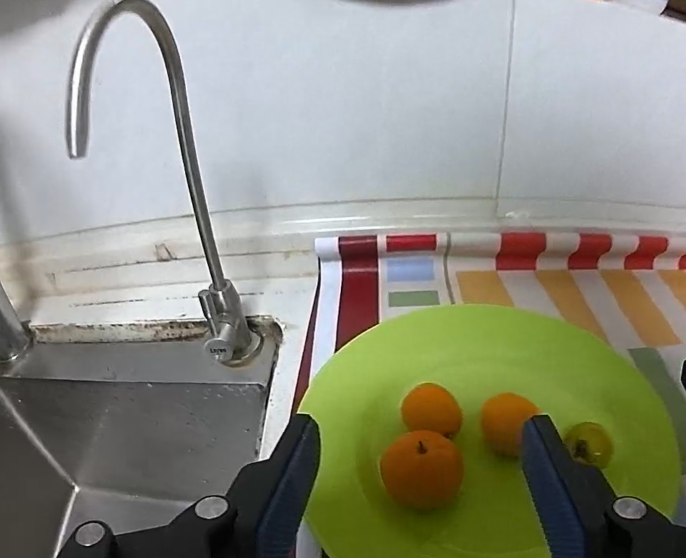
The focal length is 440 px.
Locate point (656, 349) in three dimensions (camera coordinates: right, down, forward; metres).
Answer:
(0.238, 0.051, 0.270)

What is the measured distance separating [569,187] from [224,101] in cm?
30.3

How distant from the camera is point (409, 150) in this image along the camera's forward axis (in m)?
0.343

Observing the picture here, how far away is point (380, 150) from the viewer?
34.5 cm

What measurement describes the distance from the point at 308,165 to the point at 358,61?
0.312 ft

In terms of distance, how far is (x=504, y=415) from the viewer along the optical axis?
0.702 ft

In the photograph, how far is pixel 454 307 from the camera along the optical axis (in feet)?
1.006

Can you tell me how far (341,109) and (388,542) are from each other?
0.972 feet

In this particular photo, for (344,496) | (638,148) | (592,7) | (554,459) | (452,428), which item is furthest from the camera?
(638,148)

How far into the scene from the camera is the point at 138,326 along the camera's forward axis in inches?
14.57

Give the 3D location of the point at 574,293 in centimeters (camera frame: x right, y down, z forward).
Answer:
(19.7, 1.1, 33.8)

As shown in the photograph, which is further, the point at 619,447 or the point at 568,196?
the point at 568,196

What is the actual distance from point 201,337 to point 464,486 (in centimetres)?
24.5

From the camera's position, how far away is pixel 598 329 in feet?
0.979

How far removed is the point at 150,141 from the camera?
34.7cm

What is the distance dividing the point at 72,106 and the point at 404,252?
28.5 cm

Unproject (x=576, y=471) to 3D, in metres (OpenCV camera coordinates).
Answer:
(0.050, 0.042, 0.079)

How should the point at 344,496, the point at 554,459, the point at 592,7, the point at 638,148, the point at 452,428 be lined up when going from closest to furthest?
the point at 554,459 → the point at 344,496 → the point at 452,428 → the point at 592,7 → the point at 638,148

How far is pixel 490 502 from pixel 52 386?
1.223 ft

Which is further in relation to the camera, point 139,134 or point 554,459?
point 139,134

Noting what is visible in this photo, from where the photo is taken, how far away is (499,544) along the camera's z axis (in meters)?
0.174

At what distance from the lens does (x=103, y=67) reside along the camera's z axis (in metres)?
0.307

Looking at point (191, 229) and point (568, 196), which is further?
point (191, 229)
